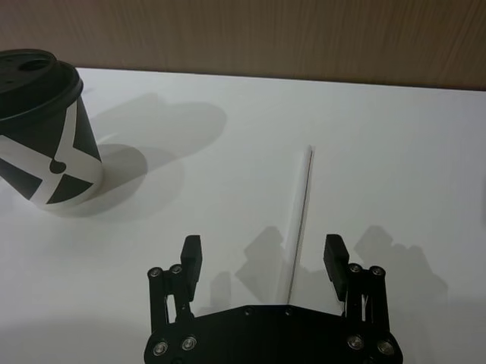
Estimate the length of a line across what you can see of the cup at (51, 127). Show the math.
Actual size ≈ 12.0 cm
Opposite edges: (51, 54), (51, 208)
Apparent size = 208 - 54 = 154 px
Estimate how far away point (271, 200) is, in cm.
25.5
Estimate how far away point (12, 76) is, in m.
0.179
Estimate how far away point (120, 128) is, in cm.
31.9
